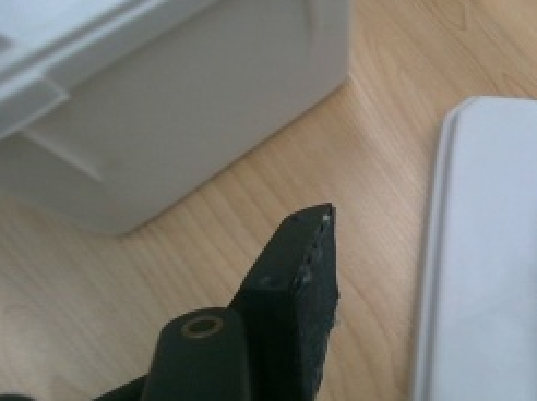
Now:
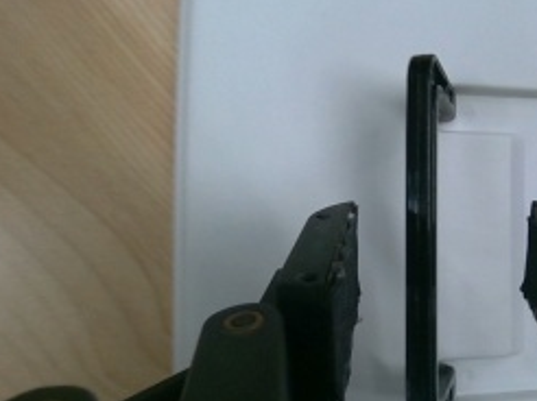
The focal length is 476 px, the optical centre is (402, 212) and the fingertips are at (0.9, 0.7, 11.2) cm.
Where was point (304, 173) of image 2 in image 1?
[522, 274]
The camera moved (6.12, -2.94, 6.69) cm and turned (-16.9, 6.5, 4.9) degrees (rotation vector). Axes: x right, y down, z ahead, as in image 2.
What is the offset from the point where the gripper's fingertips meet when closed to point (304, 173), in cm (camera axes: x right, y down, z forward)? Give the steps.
In image 1: (522, 274)
Lens distortion: small
Without the rotation = (522, 274) rotated by (16.9, -6.5, -4.9) degrees = (465, 125)
Disparity in x = 465 - 304 = 161 px
Pixels from centre = 465 - 402 = 63 px
Depth = (focal length · move right - pixels from centre · move ahead) / disparity = (476 · 6.12 - 63 · 6.69) / 161 = (2913.12 - 421.47) / 161 = 2491.65 / 161 = 15.5 cm
Right of the camera = (x - centre x) · depth / focal length = (304 - 402) · 15.5 / 476 = -3.2 cm
Down from the camera = (y - centre y) · depth / focal length = (173 - 212) · 15.5 / 476 = -1.3 cm
From the fingertips = (right, down, depth) - fingertips = (-3.2, -1.3, 15.5) - (0.9, 0.7, 11.2) = (-4.1, -2.0, 4.3) cm
Is that point where the fingertips would close? no
